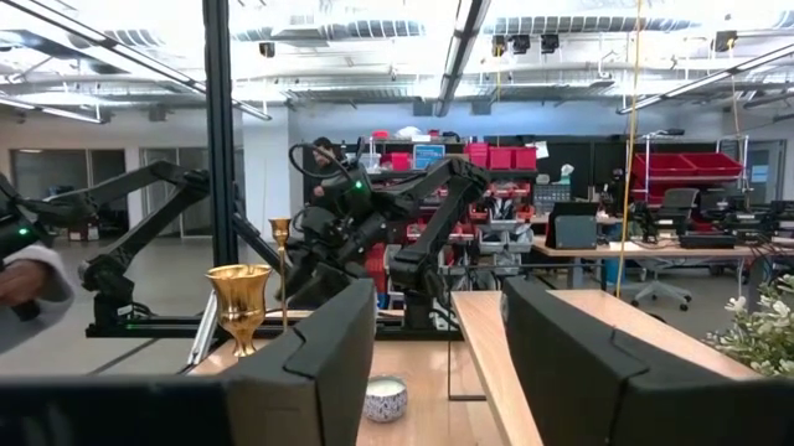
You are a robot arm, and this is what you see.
Q1. Would cropping away the right half of this picture keep the gold cup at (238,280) in view?
A1. yes

Q2. If I flick the gold cup sideways toward whichever left-or-right border of the image is closest, does it go right or left?
A2. left

